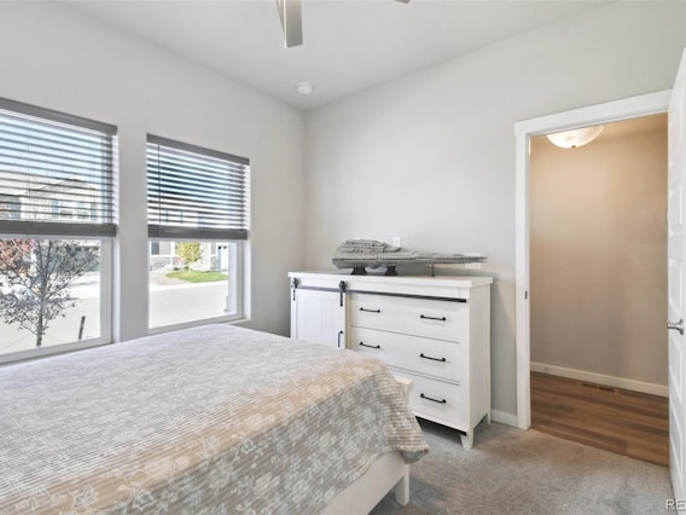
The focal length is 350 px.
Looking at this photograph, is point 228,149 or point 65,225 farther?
point 228,149

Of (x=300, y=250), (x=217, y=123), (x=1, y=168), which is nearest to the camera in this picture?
(x=1, y=168)

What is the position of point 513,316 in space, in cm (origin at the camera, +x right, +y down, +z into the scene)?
(116, 40, 234)

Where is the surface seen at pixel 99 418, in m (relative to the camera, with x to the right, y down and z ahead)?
(-0.69, 0.46, 1.03)

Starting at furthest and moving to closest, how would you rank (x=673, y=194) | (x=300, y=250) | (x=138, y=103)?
(x=300, y=250), (x=138, y=103), (x=673, y=194)

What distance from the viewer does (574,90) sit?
2.13 meters

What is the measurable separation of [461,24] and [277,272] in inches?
94.2

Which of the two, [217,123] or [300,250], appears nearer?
[217,123]

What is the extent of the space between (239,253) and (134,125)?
1219 mm

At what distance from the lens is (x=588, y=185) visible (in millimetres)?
3139

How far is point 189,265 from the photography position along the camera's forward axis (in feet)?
9.33

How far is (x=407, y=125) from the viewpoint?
9.35 ft

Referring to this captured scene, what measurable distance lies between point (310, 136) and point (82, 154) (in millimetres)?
1924

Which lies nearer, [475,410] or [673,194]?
[673,194]

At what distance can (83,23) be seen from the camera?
217cm

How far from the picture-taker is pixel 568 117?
213cm

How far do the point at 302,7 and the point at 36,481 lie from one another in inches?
92.6

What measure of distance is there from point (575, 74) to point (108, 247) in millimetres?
3164

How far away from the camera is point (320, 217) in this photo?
3479mm

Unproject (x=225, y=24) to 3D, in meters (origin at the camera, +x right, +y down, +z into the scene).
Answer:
(-0.74, -1.46, 2.25)

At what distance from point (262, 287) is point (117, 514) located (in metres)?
2.50

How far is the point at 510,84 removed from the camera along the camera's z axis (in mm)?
2362

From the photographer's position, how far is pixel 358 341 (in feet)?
8.30
